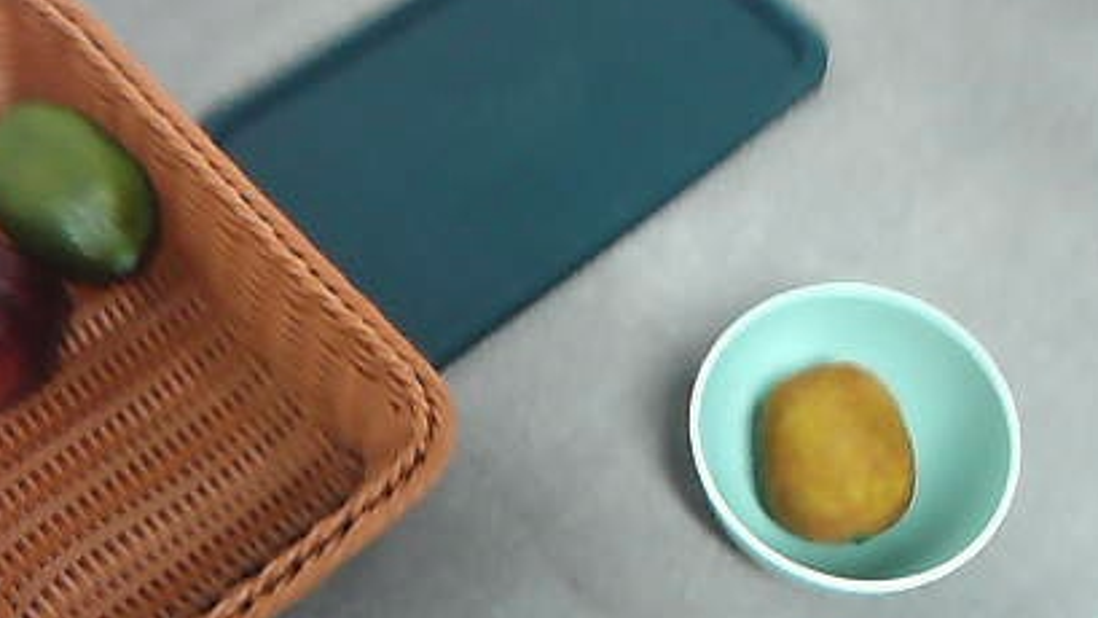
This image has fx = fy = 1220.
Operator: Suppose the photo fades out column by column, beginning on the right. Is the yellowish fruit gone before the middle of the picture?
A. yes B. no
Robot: A. yes
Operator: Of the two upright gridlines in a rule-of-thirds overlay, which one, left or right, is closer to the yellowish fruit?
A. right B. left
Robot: A. right
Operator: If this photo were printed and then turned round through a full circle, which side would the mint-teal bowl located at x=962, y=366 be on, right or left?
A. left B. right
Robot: B. right
